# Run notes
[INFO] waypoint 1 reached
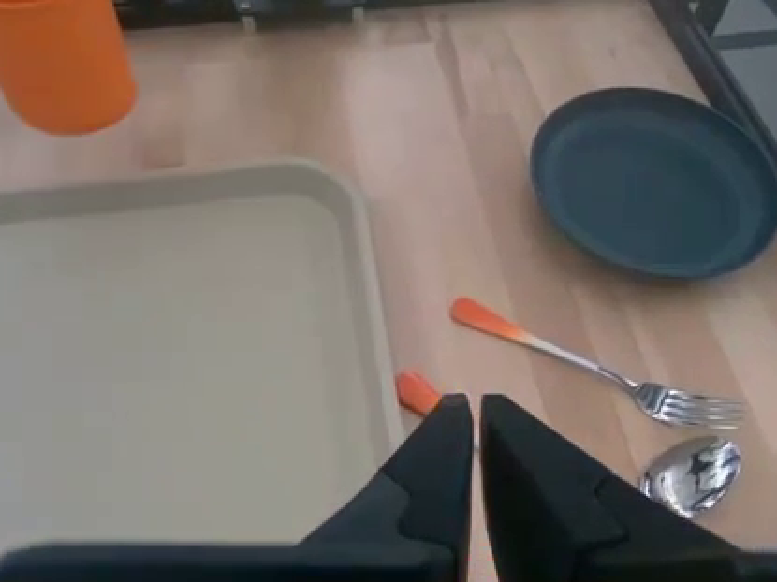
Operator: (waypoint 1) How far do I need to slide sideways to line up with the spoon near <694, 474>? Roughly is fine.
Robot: 16 cm to the right.
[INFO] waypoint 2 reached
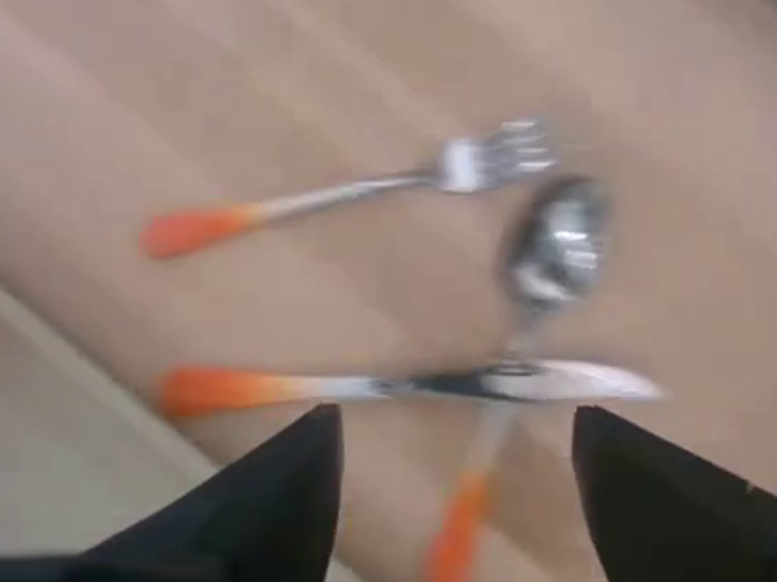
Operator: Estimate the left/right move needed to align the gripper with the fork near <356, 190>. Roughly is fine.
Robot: 4 cm to the left.
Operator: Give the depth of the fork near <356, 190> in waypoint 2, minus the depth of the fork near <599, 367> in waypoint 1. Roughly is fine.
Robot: -14 cm.
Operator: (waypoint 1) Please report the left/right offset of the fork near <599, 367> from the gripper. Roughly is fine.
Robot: 12 cm to the right.
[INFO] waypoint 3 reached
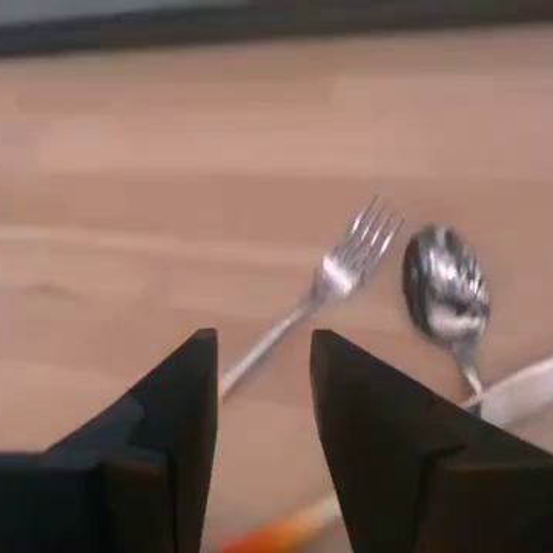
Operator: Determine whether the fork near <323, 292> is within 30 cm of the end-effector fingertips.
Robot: Yes.
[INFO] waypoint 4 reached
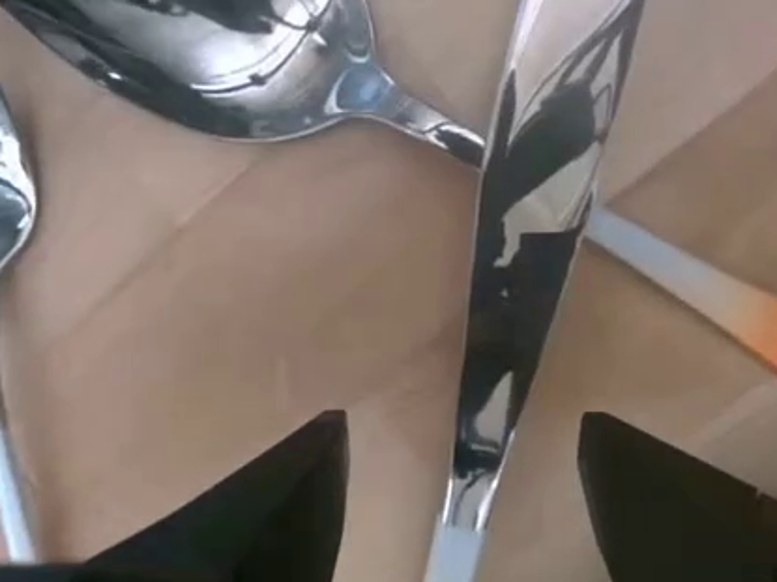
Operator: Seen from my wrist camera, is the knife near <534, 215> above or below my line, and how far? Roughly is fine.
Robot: 4 cm up.
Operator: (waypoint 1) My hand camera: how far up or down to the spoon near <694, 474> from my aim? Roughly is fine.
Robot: 16 cm down.
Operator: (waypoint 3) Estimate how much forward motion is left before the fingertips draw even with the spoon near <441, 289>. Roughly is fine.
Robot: Approx. 14 cm.
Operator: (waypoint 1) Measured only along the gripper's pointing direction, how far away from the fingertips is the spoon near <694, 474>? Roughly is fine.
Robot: Approx. 22 cm.
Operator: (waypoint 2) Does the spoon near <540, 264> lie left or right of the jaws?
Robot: Right.
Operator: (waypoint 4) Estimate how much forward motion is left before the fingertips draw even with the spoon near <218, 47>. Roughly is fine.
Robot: Approx. 1 cm.
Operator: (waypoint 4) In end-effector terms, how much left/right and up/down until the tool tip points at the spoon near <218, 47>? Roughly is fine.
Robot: 4 cm to the left, then 6 cm up.
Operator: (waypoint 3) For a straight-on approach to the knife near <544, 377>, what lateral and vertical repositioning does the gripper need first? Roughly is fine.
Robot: 14 cm to the right, then 7 cm down.
